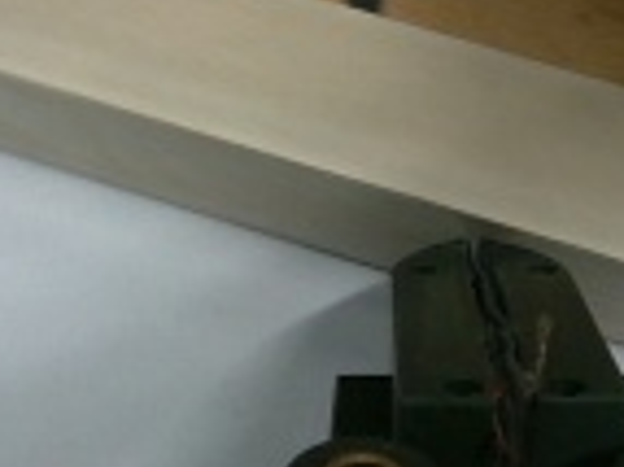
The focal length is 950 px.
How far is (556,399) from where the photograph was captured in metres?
0.075

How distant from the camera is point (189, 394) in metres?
0.143

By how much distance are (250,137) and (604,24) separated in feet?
0.246

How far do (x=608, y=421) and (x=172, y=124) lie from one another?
0.083 metres

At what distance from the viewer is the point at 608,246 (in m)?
0.113

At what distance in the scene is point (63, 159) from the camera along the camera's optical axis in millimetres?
157

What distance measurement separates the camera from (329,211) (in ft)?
0.448

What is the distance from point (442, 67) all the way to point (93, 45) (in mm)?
52

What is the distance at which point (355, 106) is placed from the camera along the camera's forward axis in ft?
0.416

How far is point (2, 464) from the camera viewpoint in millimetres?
138

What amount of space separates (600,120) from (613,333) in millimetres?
38

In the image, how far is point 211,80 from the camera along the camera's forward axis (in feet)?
0.450

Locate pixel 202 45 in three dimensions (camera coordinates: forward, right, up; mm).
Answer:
(137, -15, 26)

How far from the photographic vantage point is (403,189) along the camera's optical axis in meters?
0.118

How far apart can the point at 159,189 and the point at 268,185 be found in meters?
0.024

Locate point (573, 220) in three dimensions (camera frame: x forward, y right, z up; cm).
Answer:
(11.3, 3.2, 0.2)

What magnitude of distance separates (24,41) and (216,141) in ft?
0.110

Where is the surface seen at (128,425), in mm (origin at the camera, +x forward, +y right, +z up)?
(141, -27, -28)
